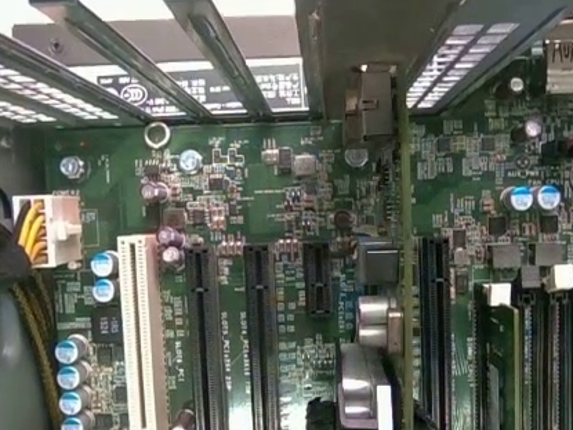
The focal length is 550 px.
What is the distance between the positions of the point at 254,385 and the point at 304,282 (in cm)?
4.1

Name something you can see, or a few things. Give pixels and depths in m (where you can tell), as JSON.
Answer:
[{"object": "metal bracket", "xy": [369, 104]}, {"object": "gpu", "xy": [403, 326]}, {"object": "motherboard", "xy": [267, 187], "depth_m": 0.193}]

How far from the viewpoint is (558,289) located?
170 millimetres

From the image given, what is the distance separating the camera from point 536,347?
18.3 centimetres

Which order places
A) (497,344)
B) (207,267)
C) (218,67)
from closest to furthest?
(218,67)
(497,344)
(207,267)

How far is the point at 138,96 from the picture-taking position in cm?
15.7

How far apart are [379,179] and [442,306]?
49 mm

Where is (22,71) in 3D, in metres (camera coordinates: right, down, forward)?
(-0.058, -0.031, 0.126)

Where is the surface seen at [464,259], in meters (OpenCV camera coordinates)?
(0.063, 0.016, 0.188)

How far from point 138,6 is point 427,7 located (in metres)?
0.048

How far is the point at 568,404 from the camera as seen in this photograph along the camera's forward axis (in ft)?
0.598

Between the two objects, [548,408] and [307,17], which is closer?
[307,17]

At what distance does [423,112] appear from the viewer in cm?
18.6

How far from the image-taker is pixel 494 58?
12.1 cm

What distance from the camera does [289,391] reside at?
0.192m

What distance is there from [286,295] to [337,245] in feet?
0.083

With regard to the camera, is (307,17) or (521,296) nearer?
(307,17)

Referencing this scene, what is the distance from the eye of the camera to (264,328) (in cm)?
19.2
